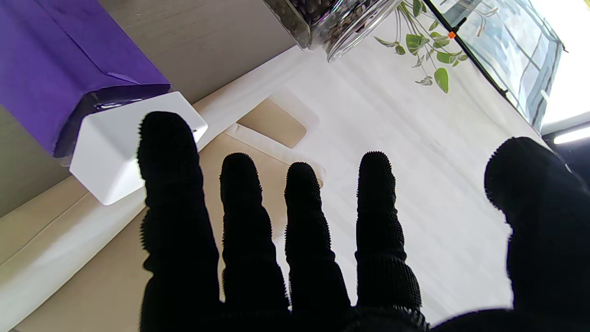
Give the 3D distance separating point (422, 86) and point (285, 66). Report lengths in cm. ~42.3 cm
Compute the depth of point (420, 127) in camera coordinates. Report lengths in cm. ~68.7 cm
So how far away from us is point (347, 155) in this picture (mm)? ~566 mm
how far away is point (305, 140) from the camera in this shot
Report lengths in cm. ~53.5 cm
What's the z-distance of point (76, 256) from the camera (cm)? ~37.4 cm
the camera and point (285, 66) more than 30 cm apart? Yes
